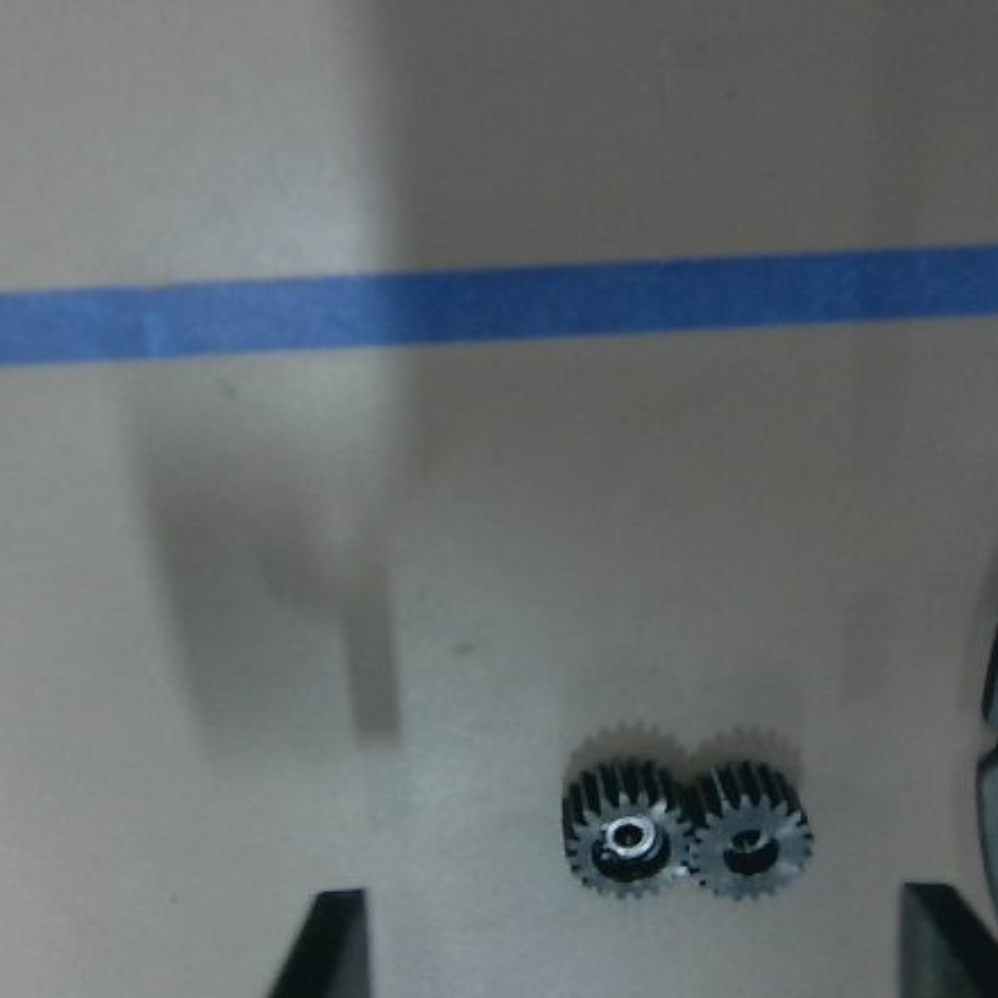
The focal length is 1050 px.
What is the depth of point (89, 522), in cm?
15.6
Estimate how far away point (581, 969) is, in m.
0.196
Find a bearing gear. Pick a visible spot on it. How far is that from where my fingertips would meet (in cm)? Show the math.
Where the fingertips would meet: pixel (629, 925), depth ≈ 16.0 cm
Bearing gear: pixel (627, 865), depth ≈ 17.8 cm
Forward = object depth − fingertip depth = 17.8 − 16.0 = 1.8 cm
Right of the fingertips ≈ 0.1 cm
Down from the fingertips ≈ -0.4 cm
Distance = √(forward² + right² + down²) = √(1.8² + 0.1² + (-0.4)²) = 1.8 cm
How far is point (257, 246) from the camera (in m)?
0.143
